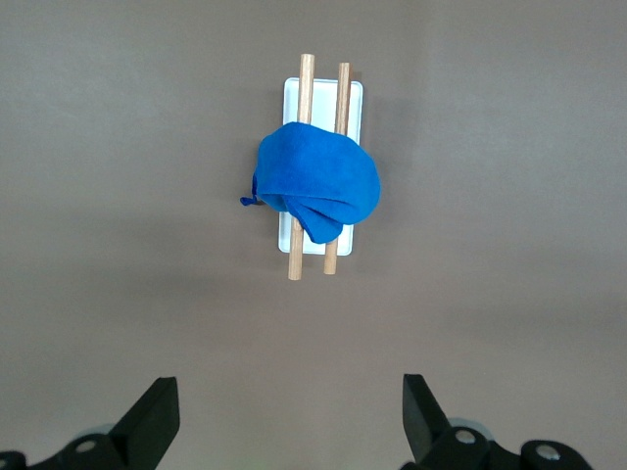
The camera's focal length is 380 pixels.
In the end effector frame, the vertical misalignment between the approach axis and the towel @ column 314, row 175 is 11 cm up.
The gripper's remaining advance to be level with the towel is 24 cm.
